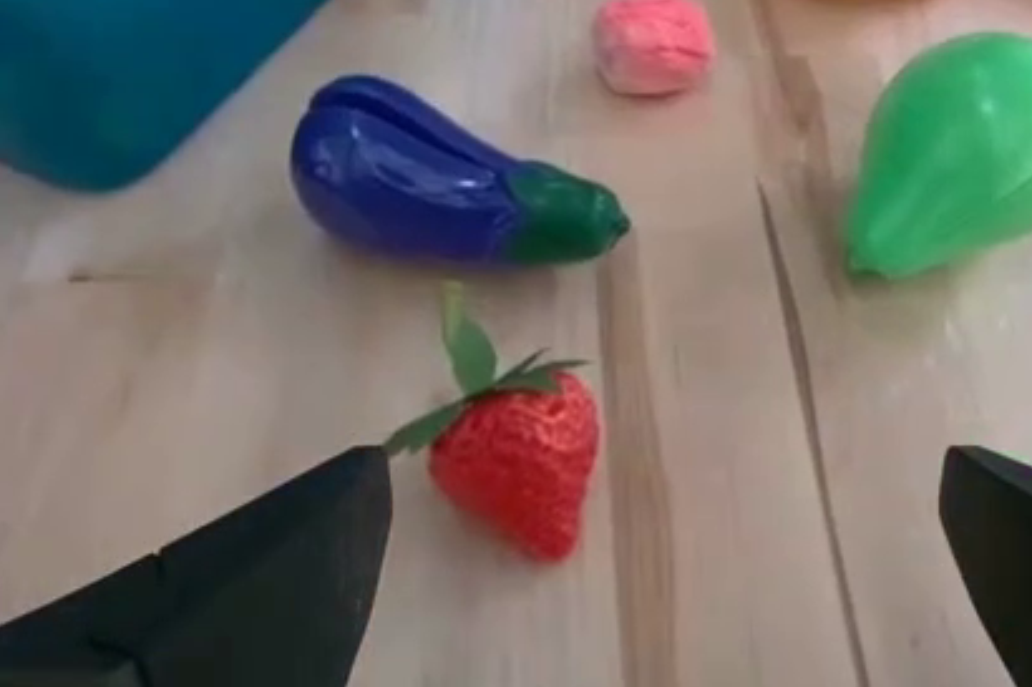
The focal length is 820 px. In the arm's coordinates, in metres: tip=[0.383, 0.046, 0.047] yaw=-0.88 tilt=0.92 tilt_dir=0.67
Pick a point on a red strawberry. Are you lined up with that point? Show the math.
Red strawberry: pixel (519, 464)
Spot straight below the gripper: (656, 596)
Gap right in the picture ≈ -0.026 m
Gap up in the picture ≈ 0.015 m
Picture right, in the arm's axes = (cos(yaw), sin(yaw)) = (cos(-0.88), sin(-0.88)) = (0.637, -0.771)
Picture up, in the arm's axes = (-sin(yaw), cos(yaw)) = (0.771, 0.637)
Move = gap right × picture right + gap up × picture up = -0.026 × (0.637, -0.771) + 0.015 × (0.771, 0.637) = (-0.005, 0.030) m
New position = tip + move = (0.383, 0.046) + (-0.005, 0.030) = (0.378, 0.076) m
Length of the move = √((-0.005)² + 0.030²) = 0.030 m
Lined up (within 0.02 m)? 0.030 ≥ 0.02, so no
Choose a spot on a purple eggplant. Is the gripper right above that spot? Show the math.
Purple eggplant: pixel (444, 174)
Spot straight below the gripper: (656, 596)
Gap right in the picture ≈ -0.046 m
Gap up in the picture ≈ 0.078 m
Picture right, in the arm's axes = (cos(yaw), sin(yaw)) = (cos(-0.88), sin(-0.88)) = (0.637, -0.771)
Picture up, in the arm's axes = (-sin(yaw), cos(yaw)) = (0.771, 0.637)
Move = gap right × picture right + gap up × picture up = -0.046 × (0.637, -0.771) + 0.078 × (0.771, 0.637) = (0.031, 0.085) m
New position = tip + move = (0.383, 0.046) + (0.031, 0.085) = (0.414, 0.131) m
Length of the move = √(0.031² + 0.085²) = 0.090 m
Lined up (within 0.02 m)? 0.090 ≥ 0.02, so no
